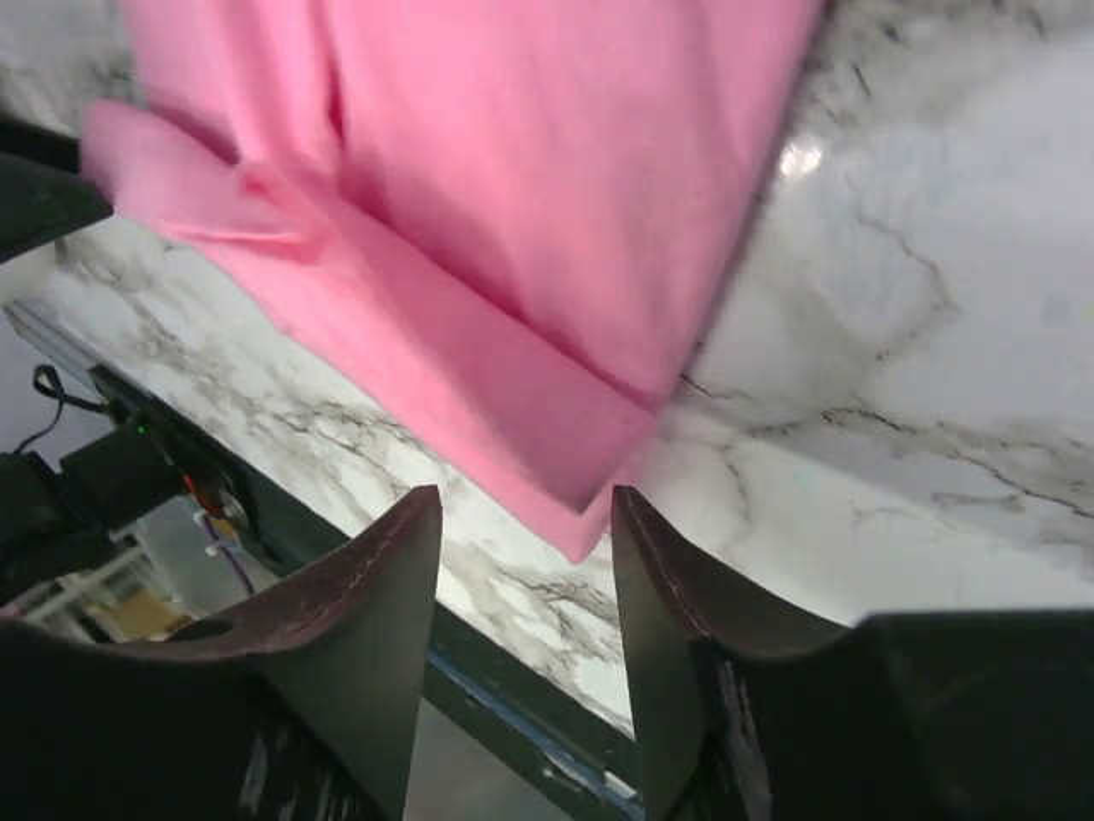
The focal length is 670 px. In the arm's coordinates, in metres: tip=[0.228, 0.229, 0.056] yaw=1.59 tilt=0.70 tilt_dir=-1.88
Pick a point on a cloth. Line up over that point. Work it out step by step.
Cloth: at (515, 224)
Going straight down, the gripper lands at: (559, 472)
Error right in the image ≈ -0.029 m
Error up in the image ≈ 0.046 m
Image right, in the arm's axes = (cos(yaw), sin(yaw)) = (cos(1.59), sin(1.59)) = (-0.019, 1.000)
Image up, in the arm's axes = (-sin(yaw), cos(yaw)) = (-1.000, -0.019)
Move = error right × image right + error up × image up = -0.029 × (-0.019, 1.000) + 0.046 × (-1.000, -0.019) = (-0.045, -0.030) m
Goal = tip + move = (0.228, 0.229) + (-0.045, -0.030) = (0.183, 0.199) m
Distance to move = √((-0.045)² + (-0.030)²) = 0.054 m
Already lined up (within 0.02 m)? 0.054 ≥ 0.02, so no
